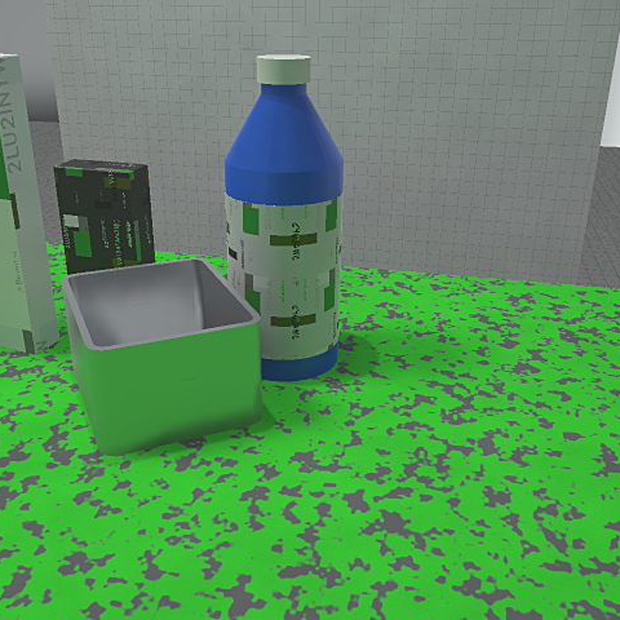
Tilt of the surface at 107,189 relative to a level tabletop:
90 degrees
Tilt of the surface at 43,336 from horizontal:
90 degrees
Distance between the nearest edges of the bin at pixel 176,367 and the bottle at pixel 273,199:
0.005 m
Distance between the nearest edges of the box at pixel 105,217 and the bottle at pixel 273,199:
0.115 m
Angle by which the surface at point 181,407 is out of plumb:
0 degrees
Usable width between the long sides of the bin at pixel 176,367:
0.083 m
